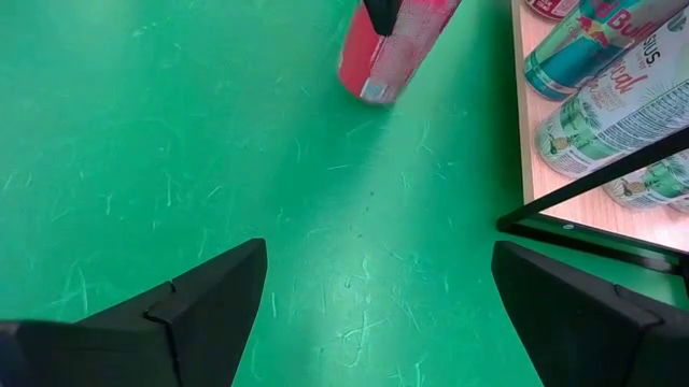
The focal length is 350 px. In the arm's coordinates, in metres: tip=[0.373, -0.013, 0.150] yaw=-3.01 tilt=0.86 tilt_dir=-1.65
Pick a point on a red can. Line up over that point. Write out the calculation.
Red can: pixel (398, 26)
Going straight down, the gripper lands at: (311, 320)
Offset right in the picture ≈ 0.037 m
Offset up in the picture ≈ 0.180 m
Picture right, in the arm's axes = (cos(yaw), sin(yaw)) = (cos(-3.01), sin(-3.01)) = (-0.991, -0.131)
Picture up, in the arm's axes = (-sin(yaw), cos(yaw)) = (0.131, -0.991)
Move = offset right × picture right + offset up × picture up = 0.037 × (-0.991, -0.131) + 0.180 × (0.131, -0.991) = (-0.013, -0.183) m
Target = tip + move = (0.373, -0.013) + (-0.013, -0.183) = (0.360, -0.196) m
Length of the move = √((-0.013)² + (-0.183)²) = 0.183 m
Lined up already (within 0.02 m)? 0.183 ≥ 0.02, so no
